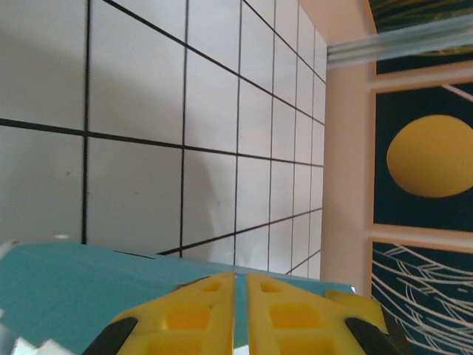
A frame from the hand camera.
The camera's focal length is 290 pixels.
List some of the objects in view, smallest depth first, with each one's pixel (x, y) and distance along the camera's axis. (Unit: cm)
1. framed moon picture: [427, 289]; 63.3 cm
2. framed moon picture: [423, 169]; 63.9 cm

